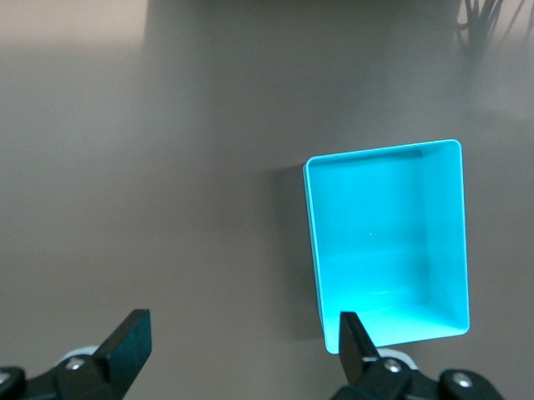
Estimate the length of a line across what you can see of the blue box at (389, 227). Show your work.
True size ≈ 32.2 cm
Edges: (381, 149), (402, 341)
Size in the image = √((402 − 381)² + (341 − 149)²) = 193 px
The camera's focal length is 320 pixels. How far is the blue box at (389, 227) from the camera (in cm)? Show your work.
Depth = focal length × true size ÷ size in the image = 320 × 32.2 ÷ 193 = 53.4 cm
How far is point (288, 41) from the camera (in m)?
0.55
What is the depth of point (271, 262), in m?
0.59
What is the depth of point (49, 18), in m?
0.53
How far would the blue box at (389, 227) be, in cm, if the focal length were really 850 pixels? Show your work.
Depth = focal length × true size ÷ size in the image = 850 × 32.2 ÷ 193 = 141.8 cm
